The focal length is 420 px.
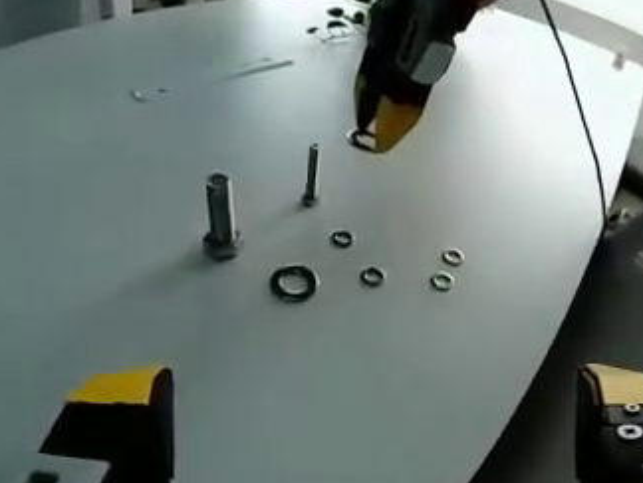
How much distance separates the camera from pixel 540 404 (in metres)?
0.25

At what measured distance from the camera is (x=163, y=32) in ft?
2.67

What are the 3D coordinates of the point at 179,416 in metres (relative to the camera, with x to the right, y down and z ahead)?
(-0.087, 0.108, 0.230)

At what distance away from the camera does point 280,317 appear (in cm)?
29.7

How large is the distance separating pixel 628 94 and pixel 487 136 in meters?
0.80

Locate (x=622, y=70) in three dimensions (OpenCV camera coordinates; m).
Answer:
(1.148, -0.629, 1.204)

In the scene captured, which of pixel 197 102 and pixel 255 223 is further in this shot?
pixel 197 102

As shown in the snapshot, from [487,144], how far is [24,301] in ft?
1.87

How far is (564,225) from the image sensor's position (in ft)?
1.34

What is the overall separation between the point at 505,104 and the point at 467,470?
2.125ft

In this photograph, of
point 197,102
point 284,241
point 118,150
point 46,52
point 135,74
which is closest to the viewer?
point 284,241

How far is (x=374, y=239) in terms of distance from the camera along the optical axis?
36.7cm

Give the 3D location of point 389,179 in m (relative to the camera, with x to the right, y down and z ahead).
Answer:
(0.074, -0.066, 0.443)

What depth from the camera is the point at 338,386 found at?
0.848ft

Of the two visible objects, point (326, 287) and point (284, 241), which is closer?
point (326, 287)

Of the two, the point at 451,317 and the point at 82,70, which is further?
the point at 82,70

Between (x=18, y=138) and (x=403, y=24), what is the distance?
0.50 meters

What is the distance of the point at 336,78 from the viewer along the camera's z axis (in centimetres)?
66.3

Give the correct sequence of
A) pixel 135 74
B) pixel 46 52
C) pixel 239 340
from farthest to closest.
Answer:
pixel 46 52
pixel 135 74
pixel 239 340

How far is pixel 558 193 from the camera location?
0.46 m

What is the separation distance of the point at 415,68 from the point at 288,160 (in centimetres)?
23.0

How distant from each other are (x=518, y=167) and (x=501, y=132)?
4.23 inches

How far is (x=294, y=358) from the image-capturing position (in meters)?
0.27
